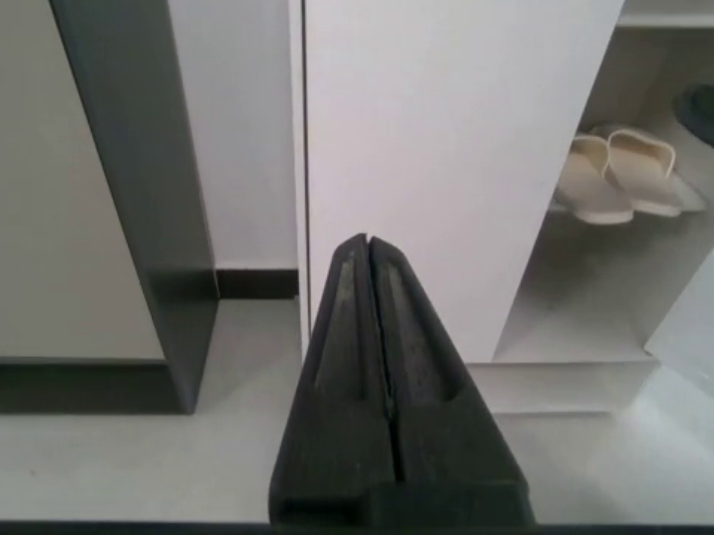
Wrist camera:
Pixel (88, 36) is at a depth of 39.9 cm.
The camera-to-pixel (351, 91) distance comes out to 41.2 cm.
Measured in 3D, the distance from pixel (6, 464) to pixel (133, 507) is 20.3 cm.
